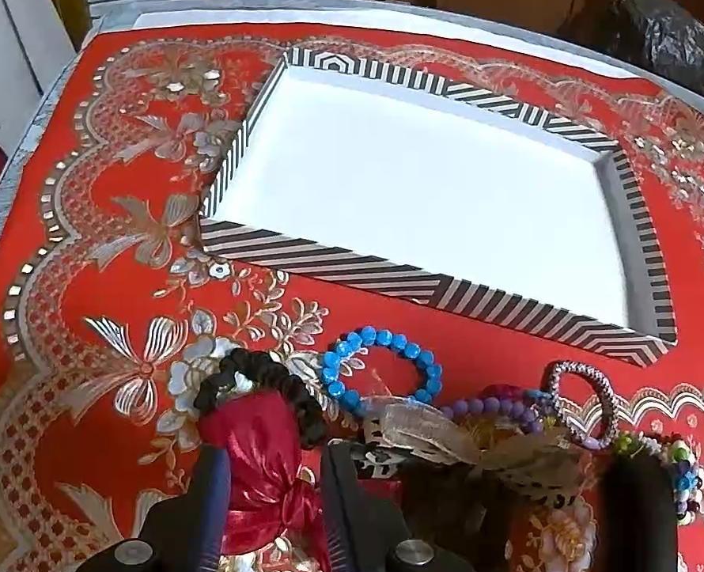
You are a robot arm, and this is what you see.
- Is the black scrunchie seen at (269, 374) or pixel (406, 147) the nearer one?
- the black scrunchie seen at (269, 374)
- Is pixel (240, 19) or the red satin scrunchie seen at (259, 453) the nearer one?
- the red satin scrunchie seen at (259, 453)
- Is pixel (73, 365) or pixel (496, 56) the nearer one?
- pixel (73, 365)
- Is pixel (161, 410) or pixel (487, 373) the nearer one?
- pixel (161, 410)
